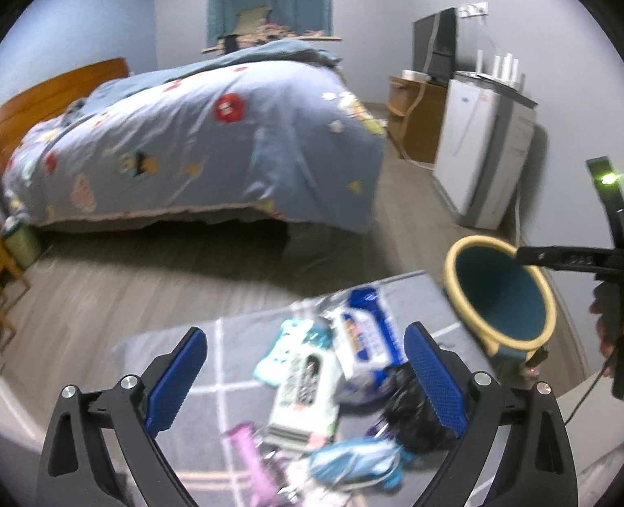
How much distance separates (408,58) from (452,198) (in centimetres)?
238.9

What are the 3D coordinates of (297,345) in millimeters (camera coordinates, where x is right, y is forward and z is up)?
(-17, 287, -110)

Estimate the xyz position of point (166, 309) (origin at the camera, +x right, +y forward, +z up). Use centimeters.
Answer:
(-40.8, 60.8, -15.7)

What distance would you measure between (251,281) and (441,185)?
0.941 meters

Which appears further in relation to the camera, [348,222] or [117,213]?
[117,213]

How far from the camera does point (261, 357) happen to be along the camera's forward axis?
30.5 cm

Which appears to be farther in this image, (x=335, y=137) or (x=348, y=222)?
(x=348, y=222)

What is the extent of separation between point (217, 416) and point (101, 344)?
56.3cm

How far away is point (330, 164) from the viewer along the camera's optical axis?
50.6 centimetres

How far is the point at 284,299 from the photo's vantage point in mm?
649

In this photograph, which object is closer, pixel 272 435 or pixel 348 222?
pixel 272 435

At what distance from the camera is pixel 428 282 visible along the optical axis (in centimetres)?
39.0

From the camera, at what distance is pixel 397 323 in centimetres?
33.9

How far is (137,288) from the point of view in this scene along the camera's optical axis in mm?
654

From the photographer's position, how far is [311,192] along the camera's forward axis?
534mm

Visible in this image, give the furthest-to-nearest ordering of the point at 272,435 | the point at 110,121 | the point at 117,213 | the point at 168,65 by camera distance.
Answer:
the point at 168,65 → the point at 117,213 → the point at 110,121 → the point at 272,435

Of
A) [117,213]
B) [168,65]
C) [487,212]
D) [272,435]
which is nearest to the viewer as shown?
[272,435]

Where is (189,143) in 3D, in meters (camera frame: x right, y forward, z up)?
(-0.293, 0.511, 0.266)

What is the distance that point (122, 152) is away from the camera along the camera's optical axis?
52.3 centimetres

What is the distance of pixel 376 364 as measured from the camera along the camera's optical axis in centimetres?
25.7

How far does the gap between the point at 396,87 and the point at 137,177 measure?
151.3 centimetres

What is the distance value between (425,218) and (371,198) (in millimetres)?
488

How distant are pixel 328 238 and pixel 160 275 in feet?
1.790
